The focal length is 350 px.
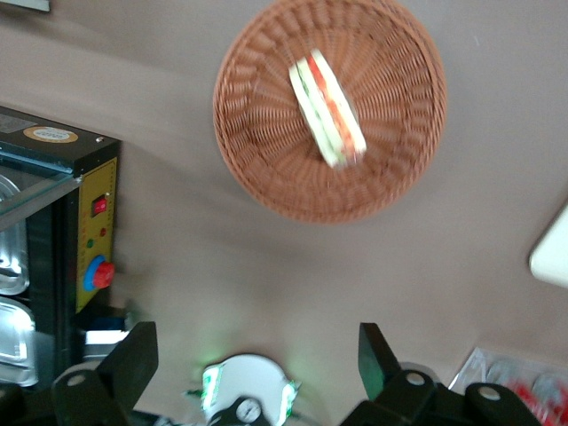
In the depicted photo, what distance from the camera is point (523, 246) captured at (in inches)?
22.02

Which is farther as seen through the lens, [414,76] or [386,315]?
[386,315]

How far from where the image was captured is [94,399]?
93mm

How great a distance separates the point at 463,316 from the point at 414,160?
340 millimetres

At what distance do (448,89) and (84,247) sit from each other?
0.550 m

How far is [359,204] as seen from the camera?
1.629 ft

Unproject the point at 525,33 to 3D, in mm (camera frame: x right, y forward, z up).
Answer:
(302, 433, 233)

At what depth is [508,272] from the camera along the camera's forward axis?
581 millimetres

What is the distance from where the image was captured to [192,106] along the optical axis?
1.615 ft

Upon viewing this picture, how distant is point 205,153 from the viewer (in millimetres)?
521

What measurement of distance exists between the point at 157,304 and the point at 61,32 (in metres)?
0.459

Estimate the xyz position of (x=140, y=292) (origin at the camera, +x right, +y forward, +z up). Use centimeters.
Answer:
(-27.2, 63.9, -13.9)

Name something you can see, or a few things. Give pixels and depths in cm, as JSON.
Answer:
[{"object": "sandwich", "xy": [327, 108], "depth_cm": 39.6}, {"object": "basket", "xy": [257, 159], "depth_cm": 50.4}]

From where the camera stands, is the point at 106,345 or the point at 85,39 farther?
the point at 106,345

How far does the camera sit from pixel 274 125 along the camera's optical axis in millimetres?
489

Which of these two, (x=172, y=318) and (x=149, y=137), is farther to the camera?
(x=172, y=318)

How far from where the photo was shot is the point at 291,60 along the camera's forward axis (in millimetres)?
455

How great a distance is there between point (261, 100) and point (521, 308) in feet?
1.882
